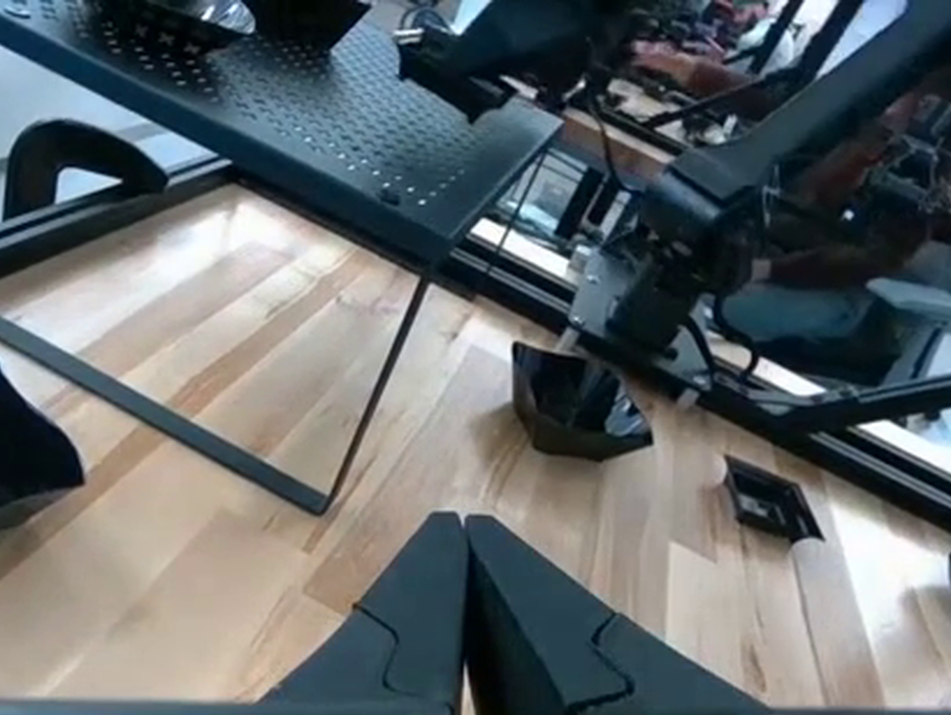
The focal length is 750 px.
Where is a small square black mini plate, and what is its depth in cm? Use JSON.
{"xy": [766, 497], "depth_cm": 51.9}
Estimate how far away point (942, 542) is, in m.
0.590
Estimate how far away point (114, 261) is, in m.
0.473
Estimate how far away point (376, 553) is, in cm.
36.0
